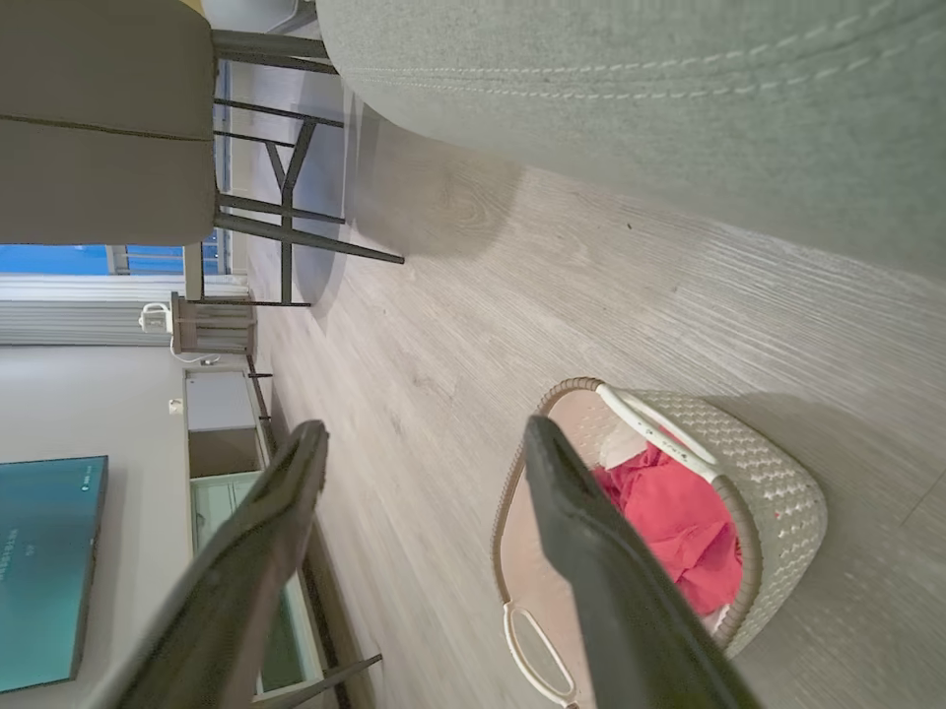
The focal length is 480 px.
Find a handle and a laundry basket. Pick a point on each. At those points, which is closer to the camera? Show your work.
Handle: pixel (682, 446), depth ≈ 32.5 cm
Laundry basket: pixel (576, 407), depth ≈ 45.2 cm
Compare the depths: 32.5 < 45.2
Closer: handle
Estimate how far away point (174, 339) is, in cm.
315.9
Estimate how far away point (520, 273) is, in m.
0.698
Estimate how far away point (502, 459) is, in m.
0.765
